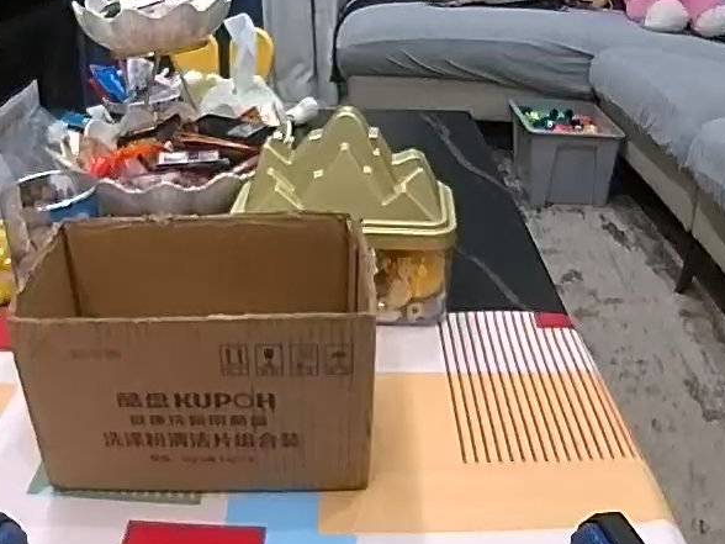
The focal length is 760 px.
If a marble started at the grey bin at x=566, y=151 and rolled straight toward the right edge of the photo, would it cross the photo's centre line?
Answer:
no
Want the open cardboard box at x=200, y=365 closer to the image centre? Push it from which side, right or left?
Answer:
left
